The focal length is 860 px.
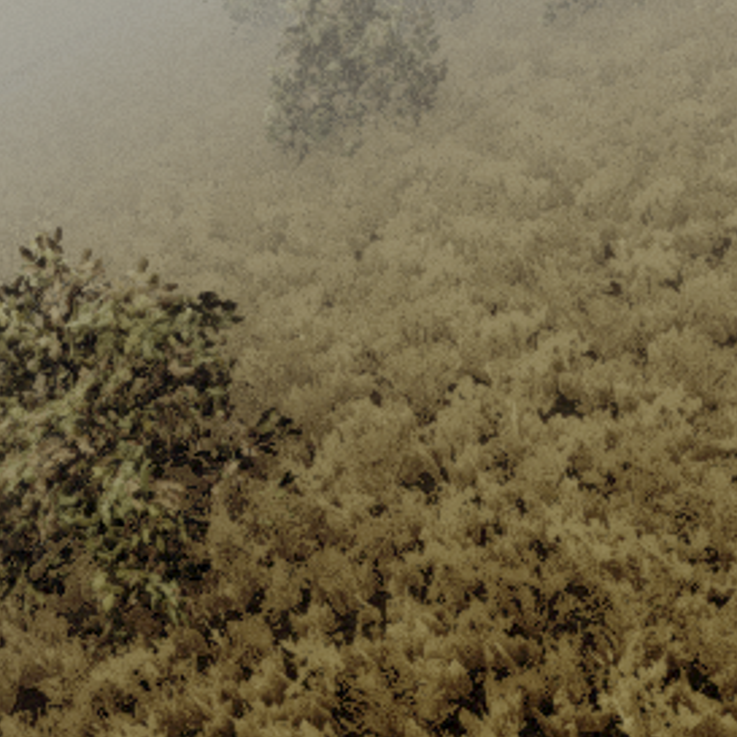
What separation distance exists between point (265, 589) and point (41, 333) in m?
2.75

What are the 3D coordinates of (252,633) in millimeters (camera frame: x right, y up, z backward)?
(-861, -1881, -6108)

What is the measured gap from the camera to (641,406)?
7.32m

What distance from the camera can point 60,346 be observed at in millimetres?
6086

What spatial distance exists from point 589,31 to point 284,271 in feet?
31.0

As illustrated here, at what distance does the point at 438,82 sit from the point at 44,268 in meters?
12.3

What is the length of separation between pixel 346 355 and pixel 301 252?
3.69 metres

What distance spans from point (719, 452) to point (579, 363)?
5.59ft

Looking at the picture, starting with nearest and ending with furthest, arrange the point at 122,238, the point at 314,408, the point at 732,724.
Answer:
the point at 732,724, the point at 314,408, the point at 122,238

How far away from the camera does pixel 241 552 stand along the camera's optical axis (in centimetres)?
696

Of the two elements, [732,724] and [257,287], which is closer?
[732,724]

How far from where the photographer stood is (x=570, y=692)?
5597mm

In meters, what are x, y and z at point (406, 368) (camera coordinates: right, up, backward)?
(0.29, 0.00, -8.49)

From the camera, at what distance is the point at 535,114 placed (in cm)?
1409

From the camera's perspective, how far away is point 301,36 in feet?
52.0

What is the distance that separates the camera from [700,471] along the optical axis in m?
6.85

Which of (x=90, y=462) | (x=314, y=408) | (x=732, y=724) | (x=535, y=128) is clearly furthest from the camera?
(x=535, y=128)

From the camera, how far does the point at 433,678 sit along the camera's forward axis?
18.9 ft

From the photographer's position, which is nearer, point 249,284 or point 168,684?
point 168,684

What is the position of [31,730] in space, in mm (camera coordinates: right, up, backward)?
(-2428, -2590, -5870)

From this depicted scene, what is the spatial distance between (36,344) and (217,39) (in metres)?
32.2

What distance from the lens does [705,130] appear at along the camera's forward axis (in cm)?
1212
